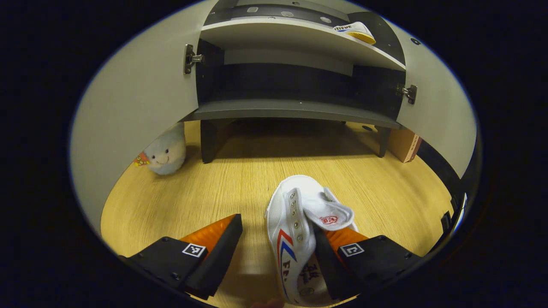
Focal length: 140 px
[request] Not the pixel distance, the real one: how far is pixel (183, 100) from pixel (287, 88)? In cm, please. Tell me briefly.
[reply] About 37.1cm.
[request] Distance, pixel (330, 157) to pixel (226, 152)? In cm, please. Tell me briefly.
[reply] About 24.3cm apart.
[request] In terms of distance to the camera, which is greater: pixel (183, 100) or pixel (296, 244)? Tell me briefly.
[reply] It's pixel (183, 100).
[request] distance pixel (296, 244) and pixel (338, 238)
In cm, please. Tell me briefly.
[reply] Best guess: 4.2cm.
[request] Pixel (338, 238) is how far from the camera? In cm, please. Tell me briefly.
[reply] Roughly 8.5cm from the viewpoint.
[request] Is pixel (287, 88) nearer the camera than pixel (226, 152) is?
[reply] no
